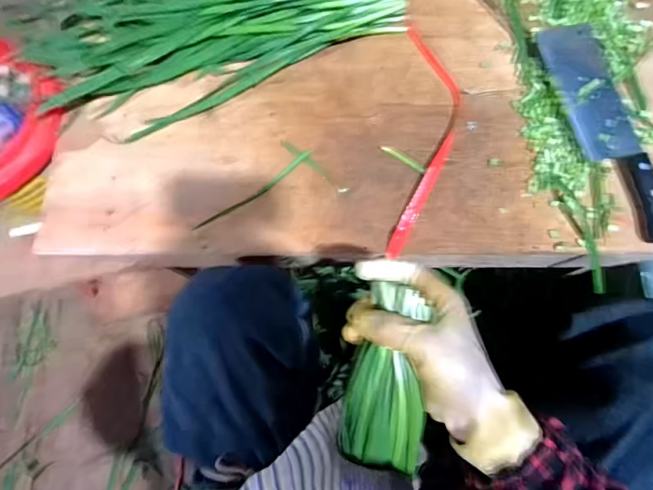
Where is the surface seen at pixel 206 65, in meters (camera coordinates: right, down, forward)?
(-0.139, -0.211, 0.491)

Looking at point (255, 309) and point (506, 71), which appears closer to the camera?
point (255, 309)

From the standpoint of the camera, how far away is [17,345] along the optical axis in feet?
2.733

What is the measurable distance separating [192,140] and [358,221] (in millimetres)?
214

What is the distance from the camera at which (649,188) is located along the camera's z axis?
1.288 feet

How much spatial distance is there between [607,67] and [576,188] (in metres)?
0.155

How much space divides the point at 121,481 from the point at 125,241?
52.2cm

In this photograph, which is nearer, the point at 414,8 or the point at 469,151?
the point at 469,151

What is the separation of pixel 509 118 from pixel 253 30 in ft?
1.044

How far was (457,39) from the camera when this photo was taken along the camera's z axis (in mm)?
482

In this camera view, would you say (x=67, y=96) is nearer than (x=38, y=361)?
Yes

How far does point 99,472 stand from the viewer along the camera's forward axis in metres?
0.744

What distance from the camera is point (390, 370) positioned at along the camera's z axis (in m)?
0.284

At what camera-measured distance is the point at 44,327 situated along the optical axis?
0.831m

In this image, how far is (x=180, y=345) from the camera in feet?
1.255

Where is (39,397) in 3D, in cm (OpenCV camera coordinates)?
(-52.4, 28.3, 80.1)

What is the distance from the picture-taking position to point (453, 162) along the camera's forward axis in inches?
17.21

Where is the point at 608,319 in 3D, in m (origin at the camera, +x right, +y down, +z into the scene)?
(0.288, 0.076, 0.382)

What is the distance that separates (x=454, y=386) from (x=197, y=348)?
232 mm

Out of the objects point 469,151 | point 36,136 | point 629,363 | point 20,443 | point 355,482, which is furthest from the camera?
point 20,443

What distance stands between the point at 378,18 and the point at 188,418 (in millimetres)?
480

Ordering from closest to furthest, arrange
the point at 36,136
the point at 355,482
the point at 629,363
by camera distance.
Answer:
1. the point at 355,482
2. the point at 629,363
3. the point at 36,136

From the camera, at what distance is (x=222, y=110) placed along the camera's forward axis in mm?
484
